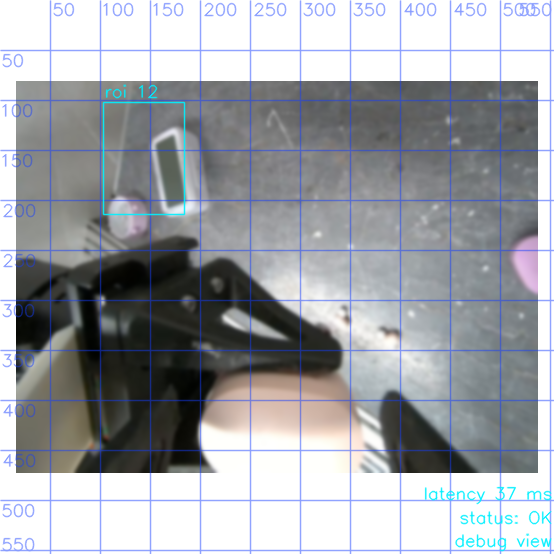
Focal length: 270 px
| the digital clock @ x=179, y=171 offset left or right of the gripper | 0.164 metres to the left |
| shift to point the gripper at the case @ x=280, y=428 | 0.001 metres to the right / 0.003 metres down |
